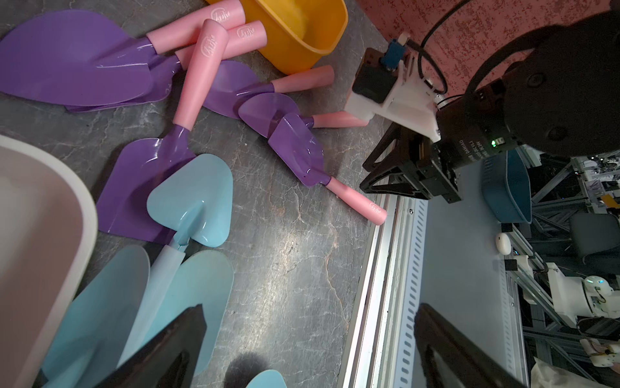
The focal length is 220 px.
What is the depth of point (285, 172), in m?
0.29
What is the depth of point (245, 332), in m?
0.21
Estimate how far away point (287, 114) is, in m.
0.28
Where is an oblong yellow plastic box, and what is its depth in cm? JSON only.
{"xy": [304, 25], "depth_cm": 37.7}
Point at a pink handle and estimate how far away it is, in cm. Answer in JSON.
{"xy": [362, 205], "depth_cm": 31.9}
